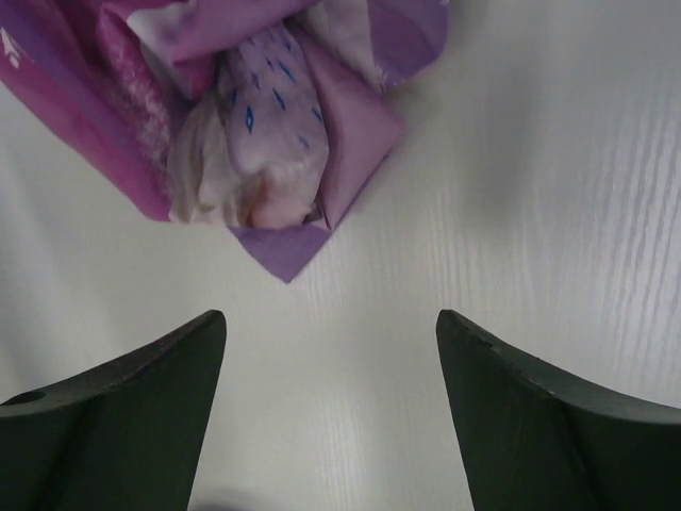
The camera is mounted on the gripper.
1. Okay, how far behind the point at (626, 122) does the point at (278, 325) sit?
Approx. 10.7 cm
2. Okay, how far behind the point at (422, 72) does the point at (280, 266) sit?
Approx. 6.5 cm
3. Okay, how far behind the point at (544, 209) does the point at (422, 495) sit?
Approx. 8.9 cm
